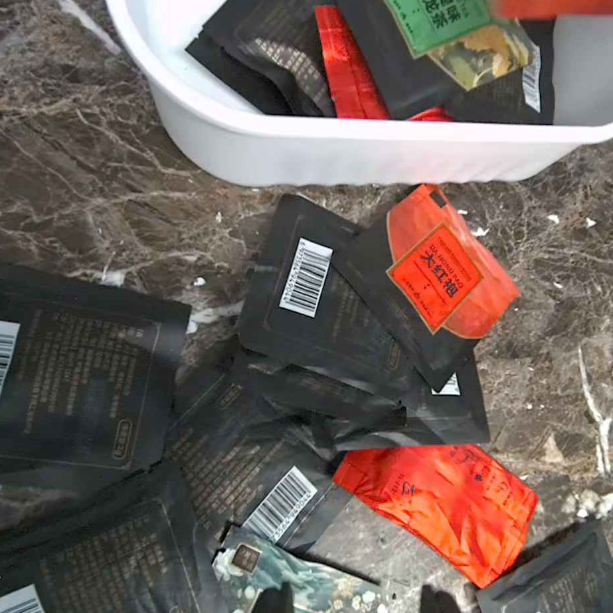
Operator: Give me the range from the camera to the black barcode sachet at [307, 279]. Write numbers in words.
Robot: Twenty centimetres
Operator: Depth to the red bag at [443, 492], please. Write numbers in words.
Robot: Twenty-one centimetres
Operator: How wide is the red bag at [443, 492] where the fingers would close on it? Write numbers in words.
Robot: Five centimetres
Operator: If I'm looking through this camera, how far away is the black bag at [36, 395]? Write numbers in words.
Robot: Seventeen centimetres
